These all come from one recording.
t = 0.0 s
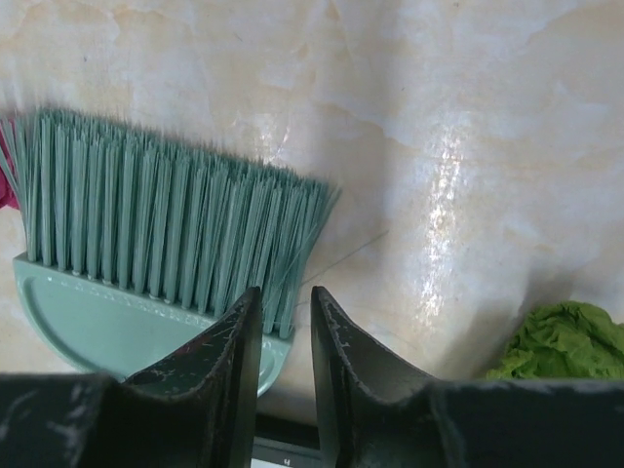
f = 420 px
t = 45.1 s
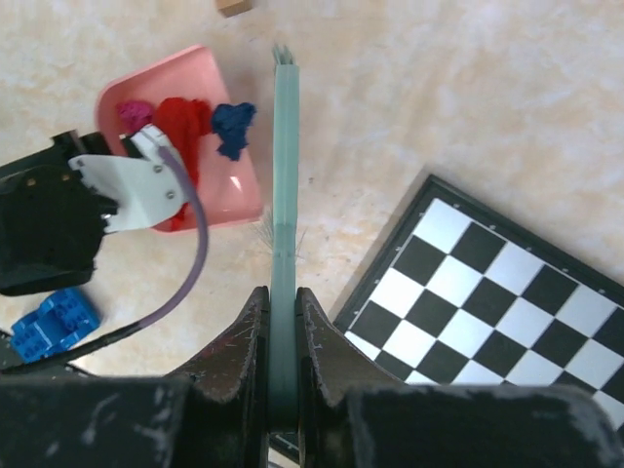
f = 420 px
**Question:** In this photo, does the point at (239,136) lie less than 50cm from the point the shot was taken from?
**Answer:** Yes.

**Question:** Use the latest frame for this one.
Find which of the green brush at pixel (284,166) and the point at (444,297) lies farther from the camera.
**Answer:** point at (444,297)

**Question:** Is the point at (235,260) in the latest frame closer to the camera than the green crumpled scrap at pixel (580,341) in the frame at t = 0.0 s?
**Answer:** No.

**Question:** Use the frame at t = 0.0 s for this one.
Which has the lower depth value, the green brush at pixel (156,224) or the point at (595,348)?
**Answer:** point at (595,348)

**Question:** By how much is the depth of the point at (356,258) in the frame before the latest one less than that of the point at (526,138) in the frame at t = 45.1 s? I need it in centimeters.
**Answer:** 20.2

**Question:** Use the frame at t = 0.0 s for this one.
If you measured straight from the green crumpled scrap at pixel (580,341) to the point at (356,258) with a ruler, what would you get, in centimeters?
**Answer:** 7.5

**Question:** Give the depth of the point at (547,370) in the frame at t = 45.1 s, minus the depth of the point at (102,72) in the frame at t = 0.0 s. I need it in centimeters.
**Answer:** 23.1

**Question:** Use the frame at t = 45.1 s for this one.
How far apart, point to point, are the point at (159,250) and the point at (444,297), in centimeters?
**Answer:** 28.0

